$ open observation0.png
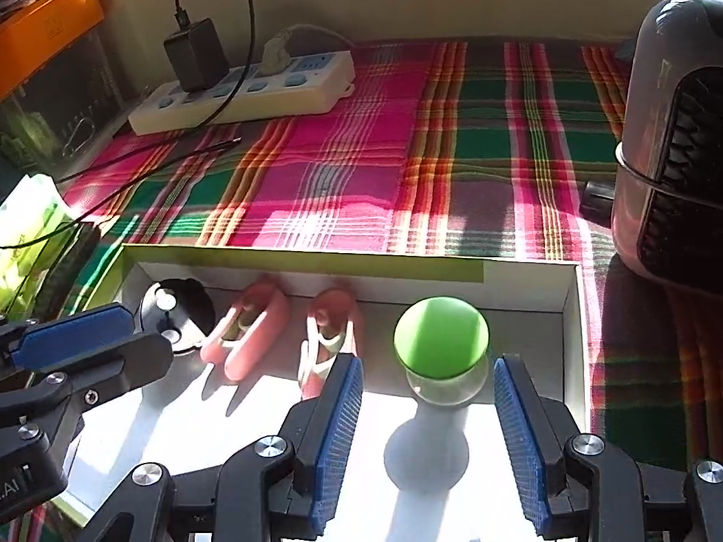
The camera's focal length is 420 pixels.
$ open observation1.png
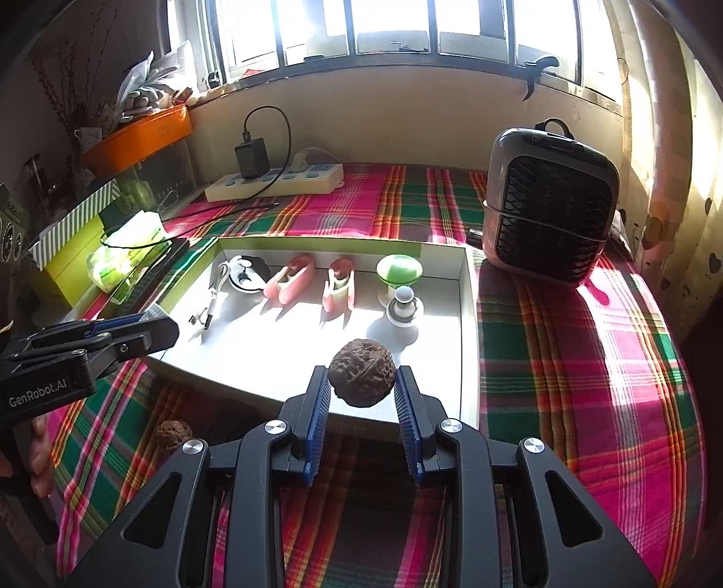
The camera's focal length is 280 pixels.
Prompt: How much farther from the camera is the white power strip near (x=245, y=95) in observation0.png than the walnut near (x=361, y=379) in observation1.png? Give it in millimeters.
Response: 222 millimetres

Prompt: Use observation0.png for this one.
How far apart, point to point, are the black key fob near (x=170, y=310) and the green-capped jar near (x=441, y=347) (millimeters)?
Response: 141 millimetres

